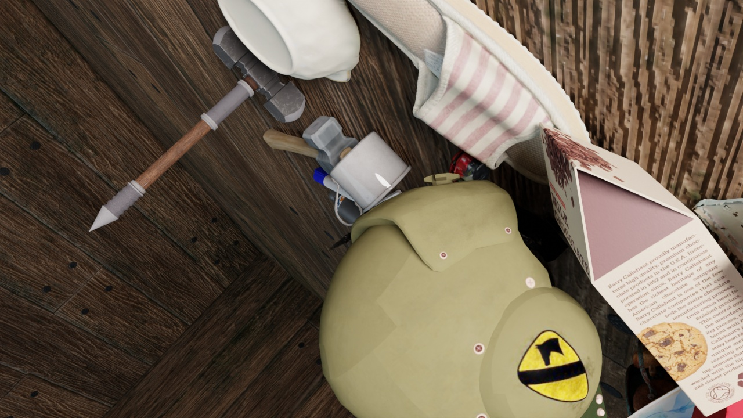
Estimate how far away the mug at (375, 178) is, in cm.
67.6
